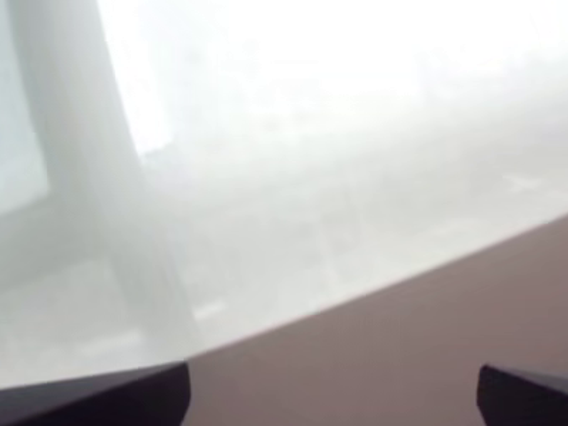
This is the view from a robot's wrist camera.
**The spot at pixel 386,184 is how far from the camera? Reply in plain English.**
It's about 71.6 cm away.

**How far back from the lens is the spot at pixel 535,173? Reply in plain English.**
That's 76.3 cm.

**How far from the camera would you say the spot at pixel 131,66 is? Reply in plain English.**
About 63.0 cm from the camera.

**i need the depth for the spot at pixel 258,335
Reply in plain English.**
That's 54.1 cm.

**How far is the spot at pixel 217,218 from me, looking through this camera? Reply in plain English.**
Estimated at 67.6 cm.

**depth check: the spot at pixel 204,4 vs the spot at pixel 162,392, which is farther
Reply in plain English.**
The spot at pixel 204,4 is more distant.

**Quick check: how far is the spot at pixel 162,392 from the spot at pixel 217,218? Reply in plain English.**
Somewhere around 58.8 cm.

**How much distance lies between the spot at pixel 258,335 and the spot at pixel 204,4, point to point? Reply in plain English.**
44.6 cm

